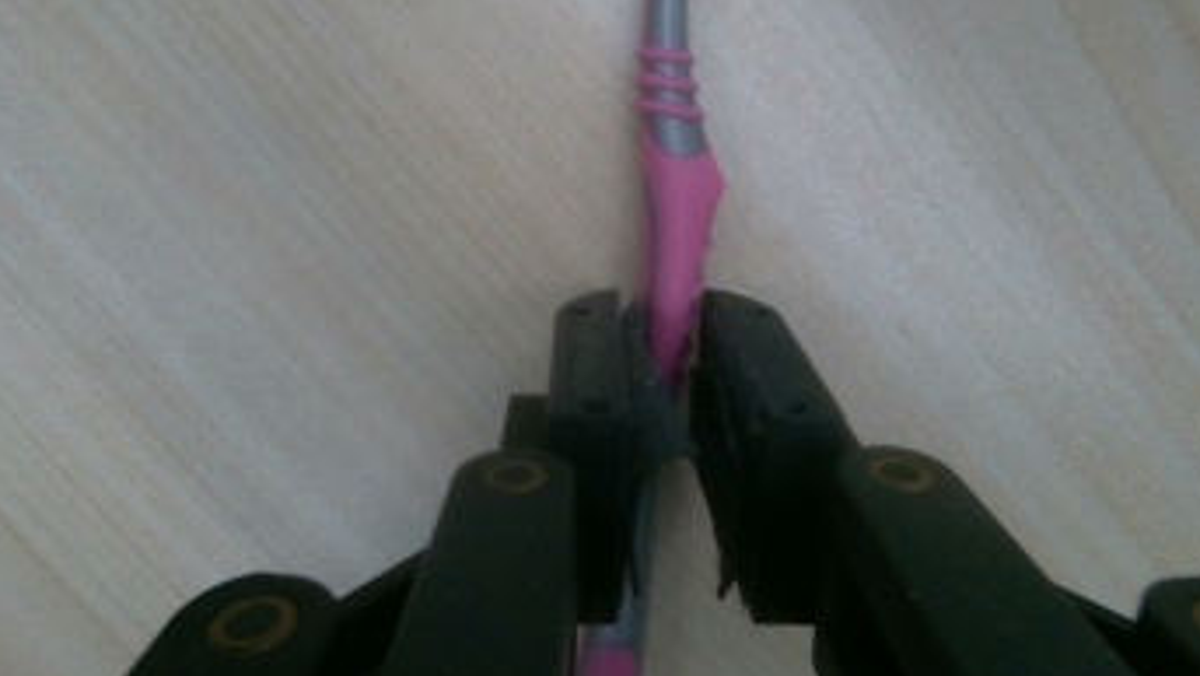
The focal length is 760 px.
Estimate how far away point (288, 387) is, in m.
0.120
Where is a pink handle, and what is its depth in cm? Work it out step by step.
Position in the image: (680, 176)
Endpoints: (683, 159), (683, 366)
Apparent size = 366 - 159 = 207 px
Real size ≈ 2.7 cm
Distance from the camera = focal length * real size / apparent size = 760 * 2.7 / 207 = 9.9 cm
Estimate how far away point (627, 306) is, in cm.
10.3
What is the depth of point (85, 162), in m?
0.116
